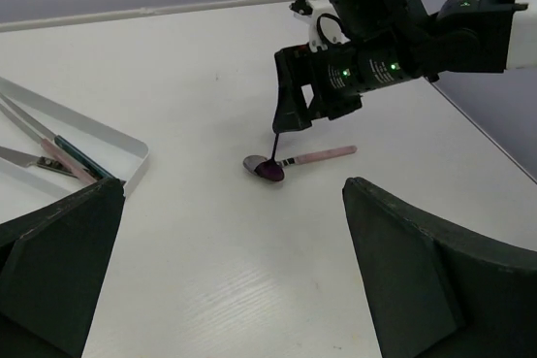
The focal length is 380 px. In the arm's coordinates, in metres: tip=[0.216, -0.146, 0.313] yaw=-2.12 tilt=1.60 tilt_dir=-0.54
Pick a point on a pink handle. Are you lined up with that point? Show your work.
Pink handle: pixel (60, 154)
Going straight down, the gripper lands at: (170, 357)
Offset right in the image ~ -0.166 m
Offset up in the image ~ 0.212 m
Image right, in the arm's axes = (cos(yaw), sin(yaw)) = (cos(-2.12), sin(-2.12)) = (-0.522, -0.853)
Image up, in the arm's axes = (-sin(yaw), cos(yaw)) = (0.853, -0.522)
Move = offset right * image right + offset up * image up = -0.166 * (-0.522, -0.853) + 0.212 * (0.853, -0.522) = (0.267, 0.031) m
Goal = tip + move = (0.216, -0.146) + (0.267, 0.031) = (0.483, -0.115) m
Length of the move = sqrt(0.267**2 + 0.031**2) = 0.269 m
Lined up (within 0.02 m)? 0.269 >= 0.02, so no
